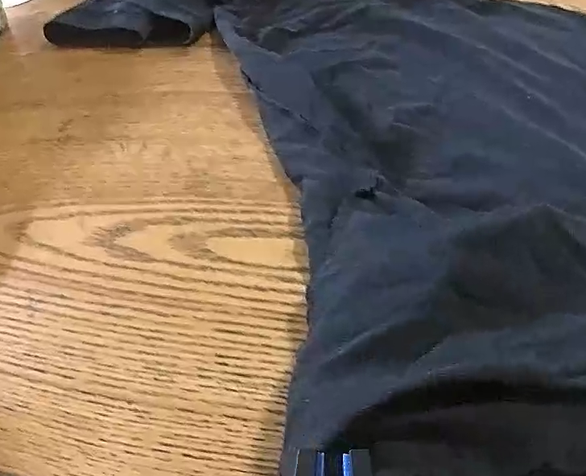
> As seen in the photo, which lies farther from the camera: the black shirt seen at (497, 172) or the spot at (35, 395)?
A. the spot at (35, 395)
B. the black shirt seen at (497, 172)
B
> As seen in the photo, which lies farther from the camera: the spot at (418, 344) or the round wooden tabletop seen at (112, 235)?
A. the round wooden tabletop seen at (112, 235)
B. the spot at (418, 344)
A
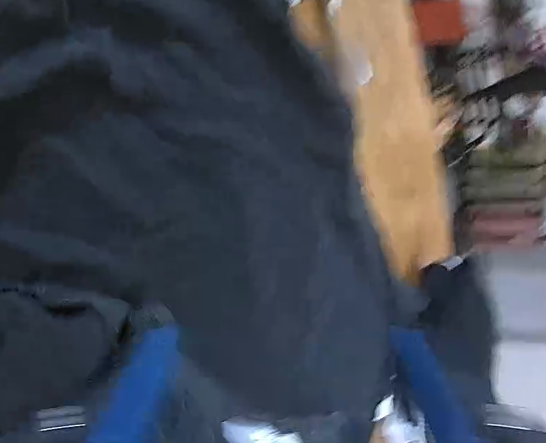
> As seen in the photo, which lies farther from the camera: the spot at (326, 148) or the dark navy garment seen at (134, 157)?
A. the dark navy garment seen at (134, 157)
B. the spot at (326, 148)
B
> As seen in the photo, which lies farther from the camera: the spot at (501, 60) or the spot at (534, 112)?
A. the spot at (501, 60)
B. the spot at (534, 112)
B
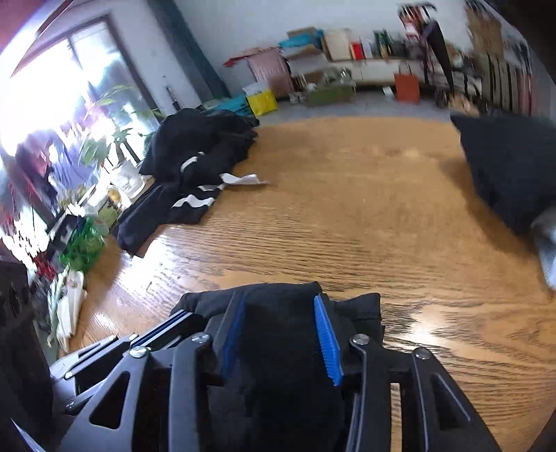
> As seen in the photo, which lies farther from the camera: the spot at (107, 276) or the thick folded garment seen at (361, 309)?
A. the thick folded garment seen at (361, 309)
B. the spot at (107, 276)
B
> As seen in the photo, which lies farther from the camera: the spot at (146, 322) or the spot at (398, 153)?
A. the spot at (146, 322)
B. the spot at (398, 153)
B
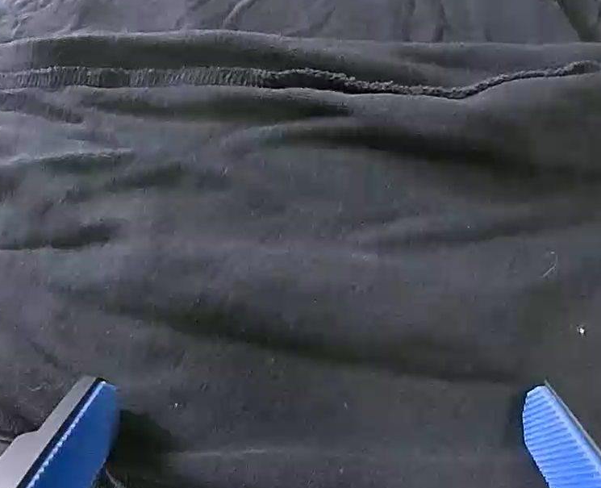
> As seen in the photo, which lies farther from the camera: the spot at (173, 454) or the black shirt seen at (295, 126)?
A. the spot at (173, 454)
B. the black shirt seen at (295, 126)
B
